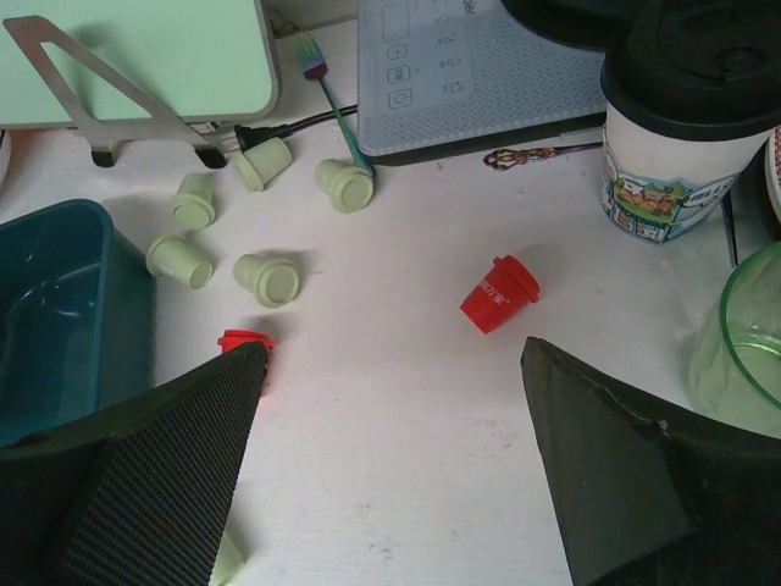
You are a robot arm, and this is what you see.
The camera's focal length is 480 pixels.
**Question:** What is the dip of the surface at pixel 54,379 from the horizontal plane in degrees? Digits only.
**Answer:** 2

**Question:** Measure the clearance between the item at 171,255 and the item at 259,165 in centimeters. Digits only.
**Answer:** 7

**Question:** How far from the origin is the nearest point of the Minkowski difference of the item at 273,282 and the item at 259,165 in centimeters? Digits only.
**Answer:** 8

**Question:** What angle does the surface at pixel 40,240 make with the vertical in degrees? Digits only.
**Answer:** 7

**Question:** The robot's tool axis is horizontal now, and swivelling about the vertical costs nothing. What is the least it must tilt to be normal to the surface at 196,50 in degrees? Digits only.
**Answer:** 28

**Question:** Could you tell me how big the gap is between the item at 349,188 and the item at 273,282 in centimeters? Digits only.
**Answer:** 5

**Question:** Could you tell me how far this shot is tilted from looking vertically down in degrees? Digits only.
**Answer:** 30

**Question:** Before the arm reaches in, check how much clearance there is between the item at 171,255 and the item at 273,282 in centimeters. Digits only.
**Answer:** 3

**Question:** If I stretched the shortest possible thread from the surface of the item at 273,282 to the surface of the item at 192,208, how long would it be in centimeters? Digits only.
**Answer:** 7

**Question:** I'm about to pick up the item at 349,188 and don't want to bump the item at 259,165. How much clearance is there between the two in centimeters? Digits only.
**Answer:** 4

